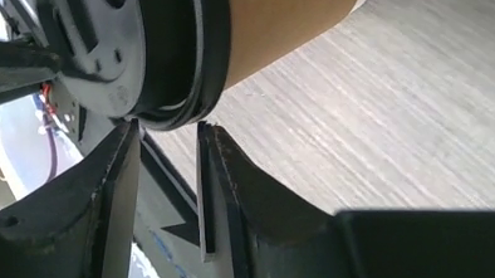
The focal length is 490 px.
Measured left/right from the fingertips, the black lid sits 8 millimeters to the left.
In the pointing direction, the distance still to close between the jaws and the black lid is 8 millimeters.
